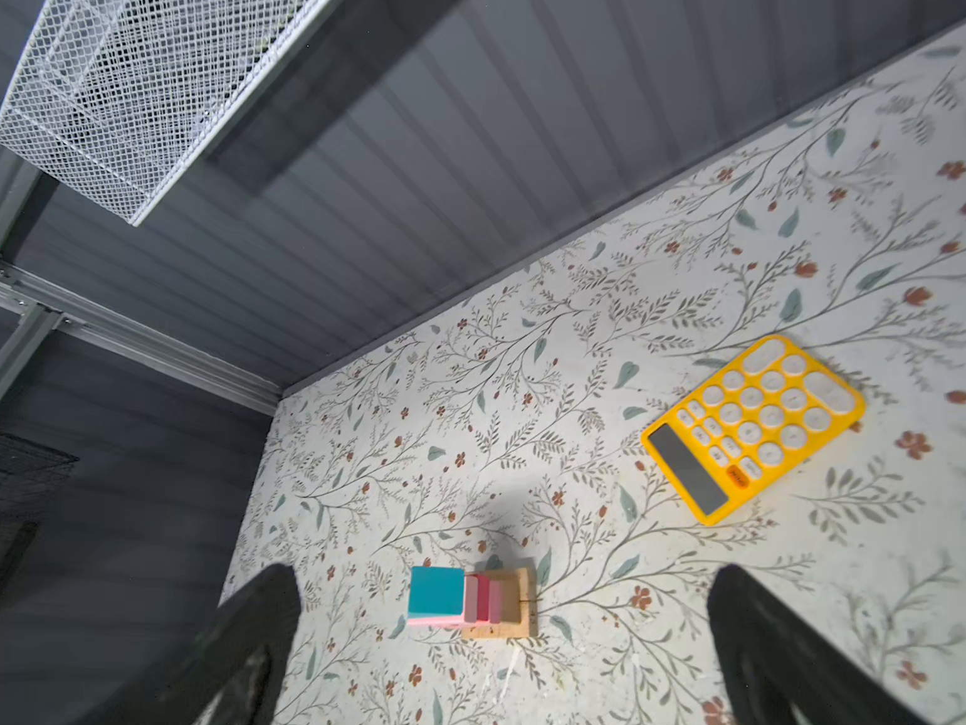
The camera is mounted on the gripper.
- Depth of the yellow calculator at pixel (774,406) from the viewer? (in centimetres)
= 31.9
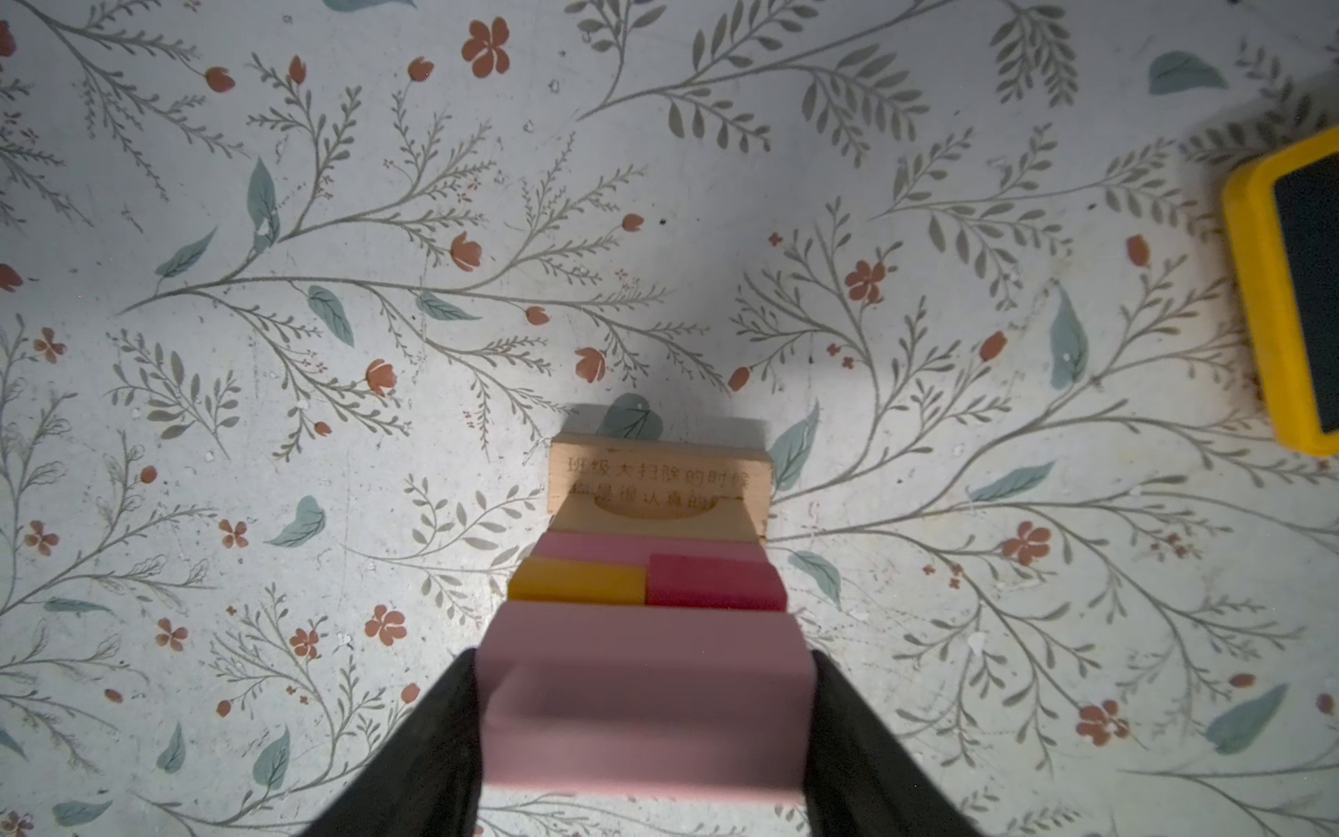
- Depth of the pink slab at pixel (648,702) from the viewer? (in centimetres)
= 8.2
